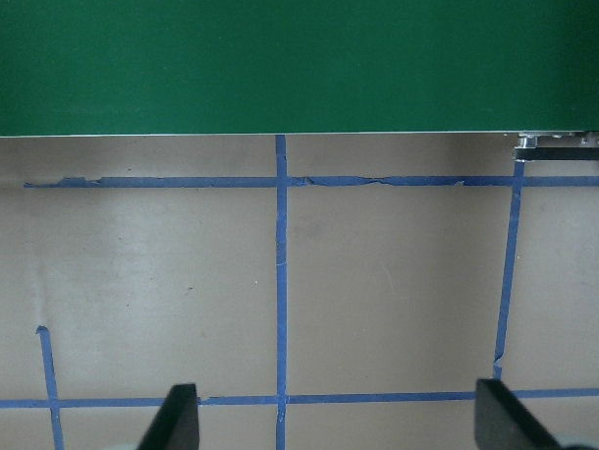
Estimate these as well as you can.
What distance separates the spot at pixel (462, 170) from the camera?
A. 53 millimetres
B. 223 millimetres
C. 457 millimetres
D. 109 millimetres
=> C
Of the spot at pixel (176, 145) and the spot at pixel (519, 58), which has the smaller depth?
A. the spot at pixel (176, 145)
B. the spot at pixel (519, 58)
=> B
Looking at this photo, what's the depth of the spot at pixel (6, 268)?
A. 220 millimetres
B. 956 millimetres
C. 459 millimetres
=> C
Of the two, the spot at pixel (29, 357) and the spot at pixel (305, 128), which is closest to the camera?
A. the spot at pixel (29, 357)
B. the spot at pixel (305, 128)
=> B
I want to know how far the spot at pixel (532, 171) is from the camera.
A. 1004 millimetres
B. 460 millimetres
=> B
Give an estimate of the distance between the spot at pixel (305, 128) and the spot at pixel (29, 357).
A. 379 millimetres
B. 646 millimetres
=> A
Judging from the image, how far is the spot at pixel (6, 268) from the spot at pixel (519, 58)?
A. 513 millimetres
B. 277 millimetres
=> A
